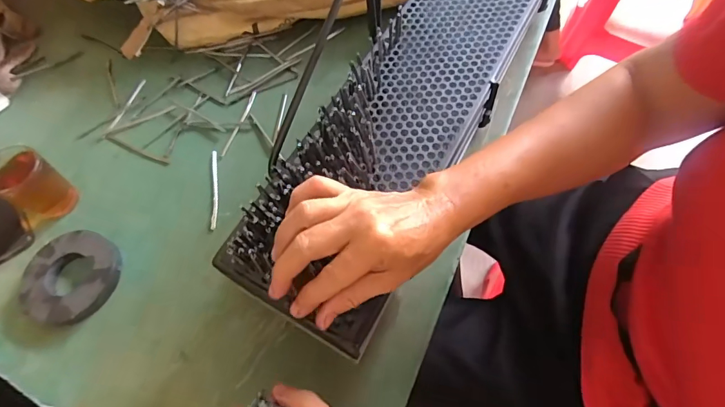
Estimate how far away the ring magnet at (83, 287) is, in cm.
44.3
